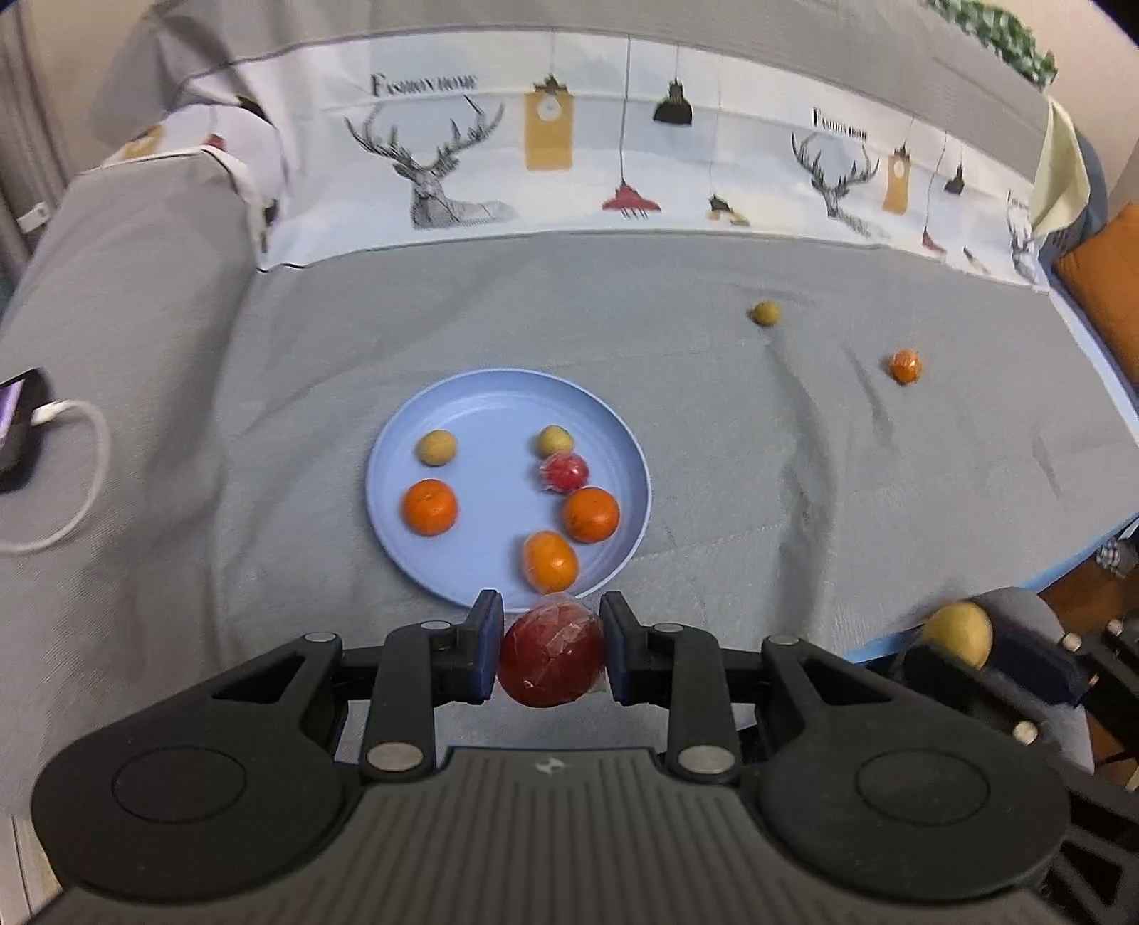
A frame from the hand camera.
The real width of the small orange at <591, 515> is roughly 4 centimeters.
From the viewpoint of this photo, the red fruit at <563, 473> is 37 centimeters away.
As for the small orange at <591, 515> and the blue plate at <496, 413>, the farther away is the blue plate.
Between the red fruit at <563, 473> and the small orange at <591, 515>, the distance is 4 centimeters.
